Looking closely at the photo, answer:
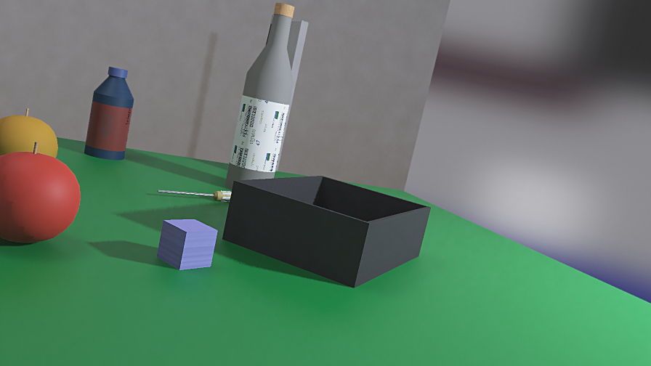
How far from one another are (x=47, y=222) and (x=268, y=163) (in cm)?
47.5

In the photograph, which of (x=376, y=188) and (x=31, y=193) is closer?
(x=31, y=193)

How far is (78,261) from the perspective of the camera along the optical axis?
0.494 meters

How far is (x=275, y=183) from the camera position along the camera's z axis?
0.714 metres

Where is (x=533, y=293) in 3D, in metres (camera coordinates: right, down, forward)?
(0.253, 0.134, 0.718)

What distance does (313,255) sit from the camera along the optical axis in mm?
602

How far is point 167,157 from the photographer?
111.0cm

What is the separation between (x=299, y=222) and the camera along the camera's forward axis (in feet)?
1.993

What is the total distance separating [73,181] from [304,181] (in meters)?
0.333

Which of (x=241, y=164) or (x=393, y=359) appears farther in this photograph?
(x=241, y=164)

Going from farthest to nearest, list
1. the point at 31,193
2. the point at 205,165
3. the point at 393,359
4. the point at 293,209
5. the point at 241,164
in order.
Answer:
the point at 205,165 → the point at 241,164 → the point at 293,209 → the point at 31,193 → the point at 393,359

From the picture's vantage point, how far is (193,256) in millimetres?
534

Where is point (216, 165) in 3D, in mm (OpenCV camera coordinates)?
(-213, -35, 1151)

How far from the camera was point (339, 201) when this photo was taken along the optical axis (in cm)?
81.8

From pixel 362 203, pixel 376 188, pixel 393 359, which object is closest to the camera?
pixel 393 359

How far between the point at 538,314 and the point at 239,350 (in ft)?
1.226

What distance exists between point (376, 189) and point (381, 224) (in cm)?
69.9

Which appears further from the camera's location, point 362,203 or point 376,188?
point 376,188

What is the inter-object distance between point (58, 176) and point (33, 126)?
0.256 meters

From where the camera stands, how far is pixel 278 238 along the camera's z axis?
24.38 inches

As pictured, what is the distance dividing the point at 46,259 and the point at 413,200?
88.4cm

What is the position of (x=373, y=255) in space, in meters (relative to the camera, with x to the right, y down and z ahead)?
(0.050, 0.076, 0.611)

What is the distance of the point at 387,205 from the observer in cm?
78.7
